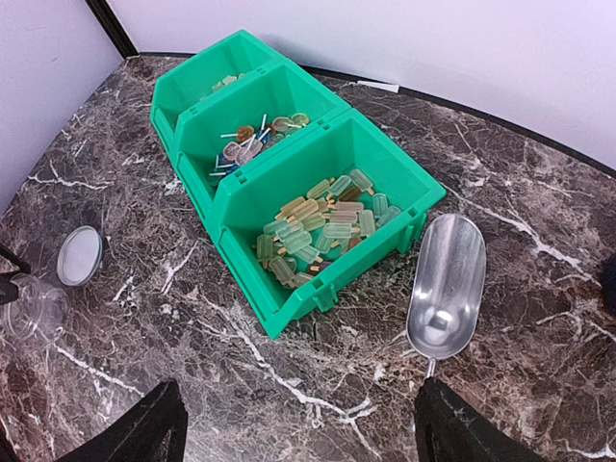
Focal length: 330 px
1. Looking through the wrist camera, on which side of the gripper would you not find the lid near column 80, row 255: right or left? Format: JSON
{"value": "right"}
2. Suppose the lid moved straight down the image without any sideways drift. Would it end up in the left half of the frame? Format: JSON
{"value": "yes"}
